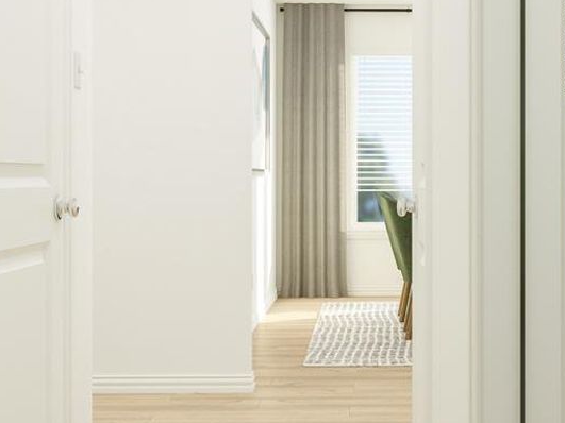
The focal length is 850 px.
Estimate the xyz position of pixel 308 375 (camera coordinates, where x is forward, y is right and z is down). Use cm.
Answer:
(390, 12, 75)

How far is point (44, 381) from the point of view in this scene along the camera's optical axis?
2051 mm

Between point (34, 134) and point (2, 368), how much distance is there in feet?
1.68

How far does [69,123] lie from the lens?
218 centimetres

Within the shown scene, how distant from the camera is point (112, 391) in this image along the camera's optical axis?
3.70 m

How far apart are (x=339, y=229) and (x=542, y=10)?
6.16m

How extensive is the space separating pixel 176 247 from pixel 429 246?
2.18 meters

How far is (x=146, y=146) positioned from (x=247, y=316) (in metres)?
0.84

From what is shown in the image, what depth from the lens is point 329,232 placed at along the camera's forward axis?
6718 millimetres

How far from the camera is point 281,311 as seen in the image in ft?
19.5

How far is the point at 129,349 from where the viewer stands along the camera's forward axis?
371 centimetres

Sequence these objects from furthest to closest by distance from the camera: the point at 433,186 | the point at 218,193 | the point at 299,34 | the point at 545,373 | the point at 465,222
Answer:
the point at 299,34 > the point at 218,193 > the point at 433,186 > the point at 465,222 > the point at 545,373

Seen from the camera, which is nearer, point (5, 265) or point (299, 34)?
point (5, 265)

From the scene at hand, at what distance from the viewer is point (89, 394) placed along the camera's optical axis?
8.03 feet

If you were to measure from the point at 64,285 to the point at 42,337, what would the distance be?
0.62 feet

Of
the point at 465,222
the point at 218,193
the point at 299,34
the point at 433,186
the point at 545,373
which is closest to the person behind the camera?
the point at 545,373

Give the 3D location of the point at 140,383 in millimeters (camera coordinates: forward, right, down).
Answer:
(3694, -584, 719)

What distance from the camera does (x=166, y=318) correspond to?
3695 millimetres

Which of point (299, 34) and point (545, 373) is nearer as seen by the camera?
point (545, 373)

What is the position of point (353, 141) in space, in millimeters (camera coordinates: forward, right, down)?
(6814, 577, -564)

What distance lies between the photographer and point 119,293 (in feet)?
12.2

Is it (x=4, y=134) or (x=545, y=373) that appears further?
(x=4, y=134)

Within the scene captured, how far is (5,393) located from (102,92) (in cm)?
207
